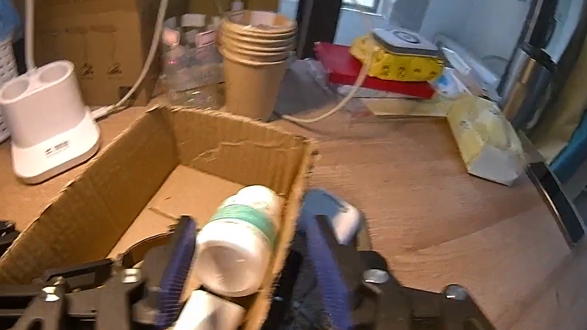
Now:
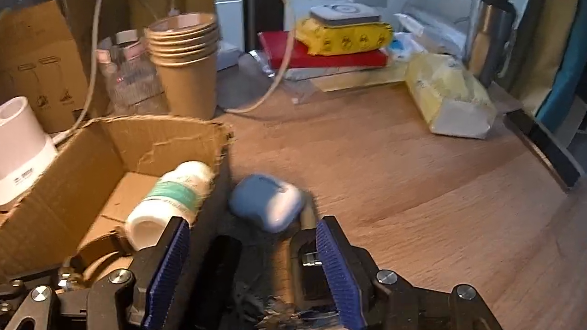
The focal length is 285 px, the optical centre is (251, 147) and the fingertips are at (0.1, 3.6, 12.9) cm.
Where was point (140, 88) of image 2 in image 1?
[197, 76]
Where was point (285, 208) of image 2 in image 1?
[346, 228]
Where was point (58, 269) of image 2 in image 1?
[109, 267]
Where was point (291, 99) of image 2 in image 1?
[344, 117]
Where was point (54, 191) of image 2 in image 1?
[105, 178]
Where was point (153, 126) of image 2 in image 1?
[227, 125]
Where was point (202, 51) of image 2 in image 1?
[277, 55]
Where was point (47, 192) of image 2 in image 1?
[99, 179]
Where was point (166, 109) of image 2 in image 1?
[220, 102]
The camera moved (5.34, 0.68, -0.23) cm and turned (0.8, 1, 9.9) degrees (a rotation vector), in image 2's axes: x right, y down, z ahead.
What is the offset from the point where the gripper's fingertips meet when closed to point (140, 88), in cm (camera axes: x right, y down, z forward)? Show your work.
Same point in image 1: (197, 76)
Lens distortion: too large to triangulate
Depth by eye ≈ 28.8 cm
Right of the camera ≈ -12.0 cm
Down from the camera ≈ -6.4 cm
Offset = (right, down, depth) − fingertips = (-12.0, -6.4, 28.8) − (0.1, 3.6, 12.9) = (-12.1, -10.0, 15.9) cm
Would closing now pinch that exact spot? no
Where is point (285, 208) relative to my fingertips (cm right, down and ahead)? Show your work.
Same point in image 1: (346, 228)
Lens distortion: too large to triangulate
Depth by eye ≈ 20.7 cm
Right of the camera = (x − centre x) × depth ÷ focal length = (285 − 251) × 20.7 ÷ 285 = 2.5 cm
Down from the camera = (y − centre y) × depth ÷ focal length = (208 − 147) × 20.7 ÷ 285 = 4.4 cm
Offset = (right, down, depth) − fingertips = (2.5, 4.4, 20.7) − (0.1, 3.6, 12.9) = (2.4, 0.8, 7.8) cm
Would closing now pinch that exact spot? no
